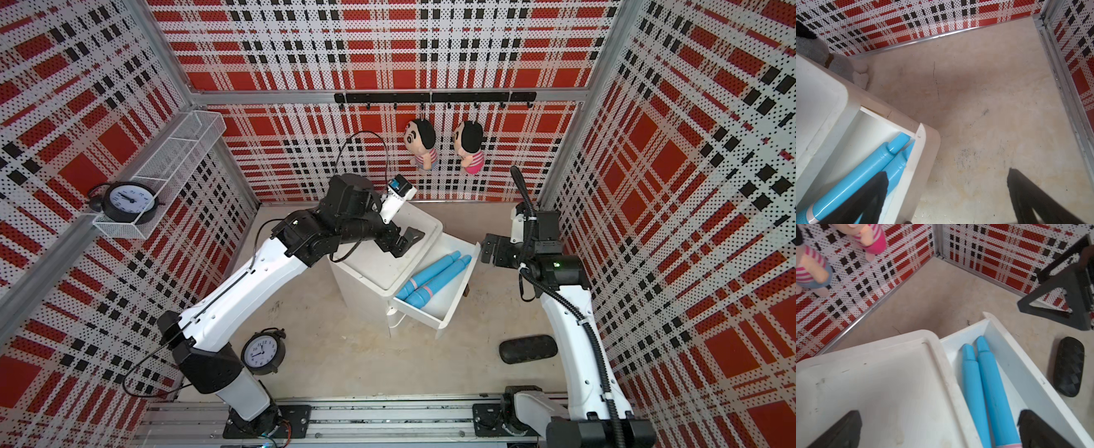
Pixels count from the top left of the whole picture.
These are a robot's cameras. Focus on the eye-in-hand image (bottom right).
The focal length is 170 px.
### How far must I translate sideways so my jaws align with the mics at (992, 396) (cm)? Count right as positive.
+8.4

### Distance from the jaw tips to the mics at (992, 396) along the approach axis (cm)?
12.5

